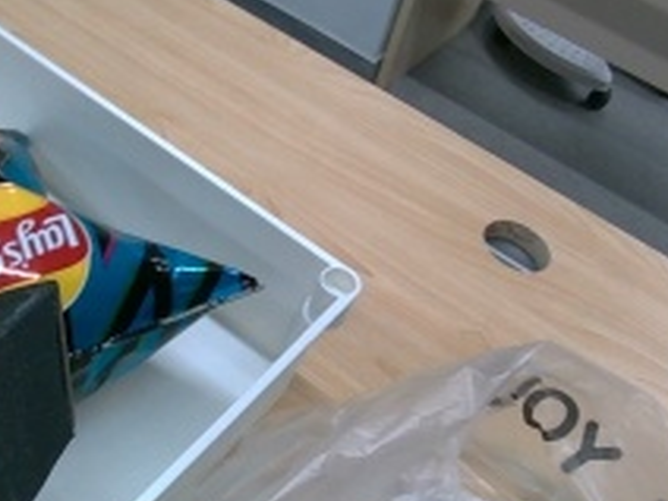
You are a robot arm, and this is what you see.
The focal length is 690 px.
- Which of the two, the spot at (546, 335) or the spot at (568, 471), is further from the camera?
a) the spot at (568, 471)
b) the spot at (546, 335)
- b
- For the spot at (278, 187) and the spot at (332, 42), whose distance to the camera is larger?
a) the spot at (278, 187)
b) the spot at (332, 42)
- b
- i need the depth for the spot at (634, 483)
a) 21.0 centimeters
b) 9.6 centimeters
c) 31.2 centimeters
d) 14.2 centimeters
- c
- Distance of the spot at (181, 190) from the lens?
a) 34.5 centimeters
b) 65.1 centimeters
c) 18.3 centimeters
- a
